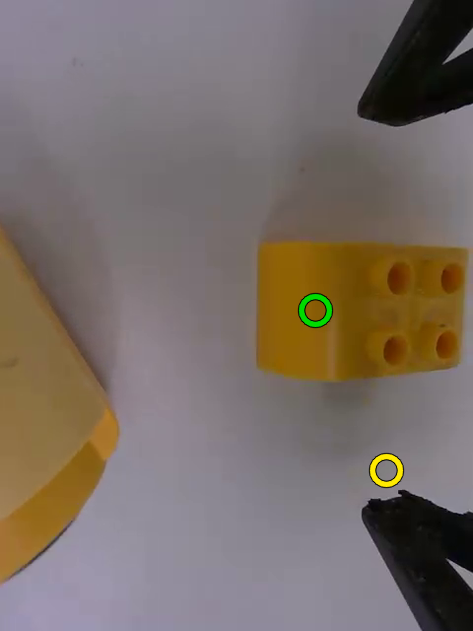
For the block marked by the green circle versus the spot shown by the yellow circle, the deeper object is the spot shown by the yellow circle.
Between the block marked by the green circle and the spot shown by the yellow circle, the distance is seven centimetres.
